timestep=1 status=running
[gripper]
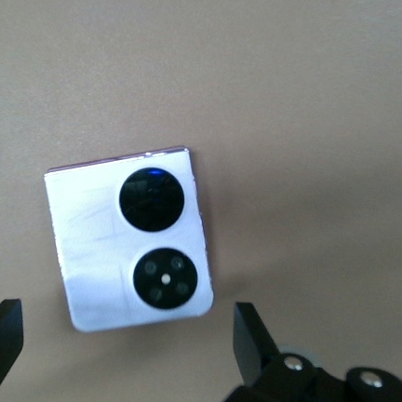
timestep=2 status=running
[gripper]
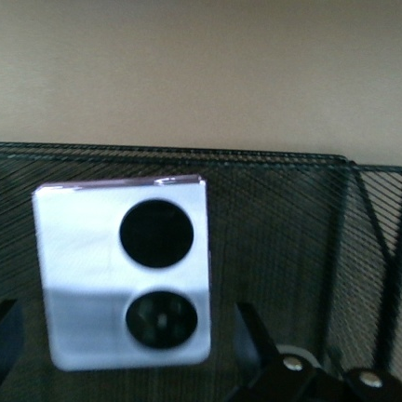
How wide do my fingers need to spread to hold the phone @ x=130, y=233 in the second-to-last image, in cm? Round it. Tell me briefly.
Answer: Roughly 7 centimeters.
